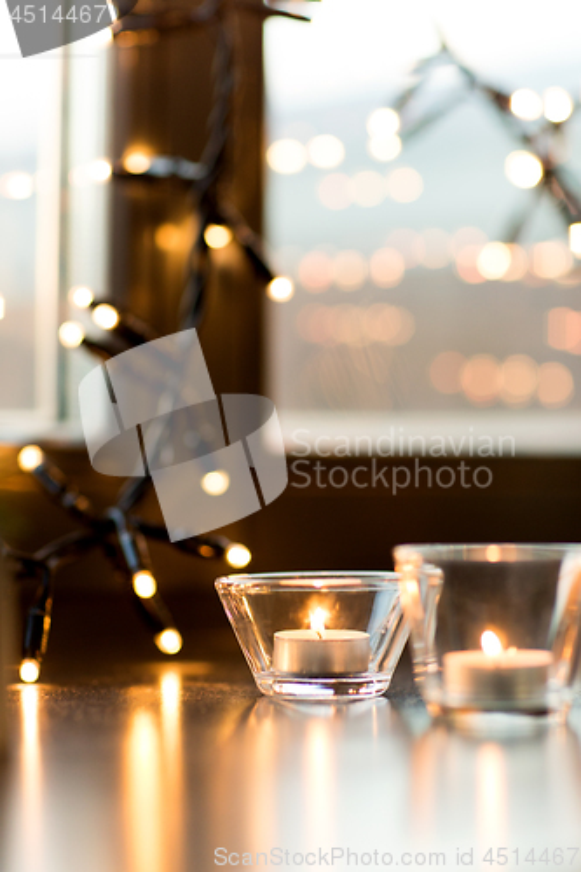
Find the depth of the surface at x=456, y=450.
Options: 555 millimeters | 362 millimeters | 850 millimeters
850 millimeters
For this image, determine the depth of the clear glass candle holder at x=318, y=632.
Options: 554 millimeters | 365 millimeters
554 millimeters
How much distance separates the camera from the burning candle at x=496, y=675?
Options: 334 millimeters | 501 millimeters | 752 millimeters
501 millimeters
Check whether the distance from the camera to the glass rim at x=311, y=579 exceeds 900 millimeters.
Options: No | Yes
No
